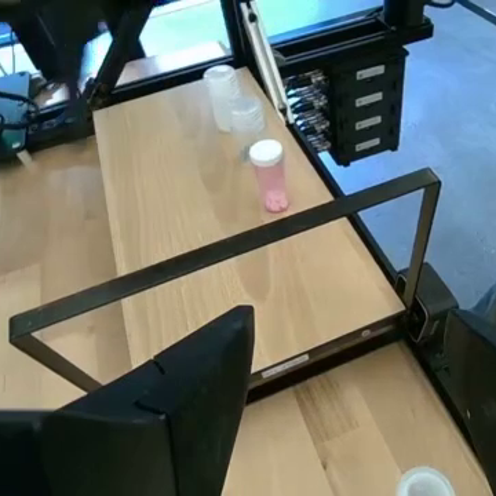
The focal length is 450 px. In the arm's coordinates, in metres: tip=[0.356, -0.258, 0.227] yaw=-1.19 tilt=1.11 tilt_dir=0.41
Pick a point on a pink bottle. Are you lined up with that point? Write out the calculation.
Pink bottle: at (266, 152)
Going straight down, the gripper lands: below the picture
Error right in the picture ≈ -0.054 m
Error up in the picture ≈ 0.247 m
Picture right, in the arm's axes = (cos(yaw), sin(yaw)) = (cos(-1.19), sin(-1.19)) = (0.372, -0.928)
Picture up, in the arm's axes = (-sin(yaw), cos(yaw)) = (0.928, 0.372)
Move = error right × picture right + error up × picture up = -0.054 × (0.372, -0.928) + 0.247 × (0.928, 0.372) = (0.209, 0.142) m
Goal = tip + move = (0.356, -0.258) + (0.209, 0.142) = (0.565, -0.116) m
Distance to move = √(0.209² + 0.142²) = 0.253 m
Lined up (within 0.02 m)? 0.253 ≥ 0.02, so no
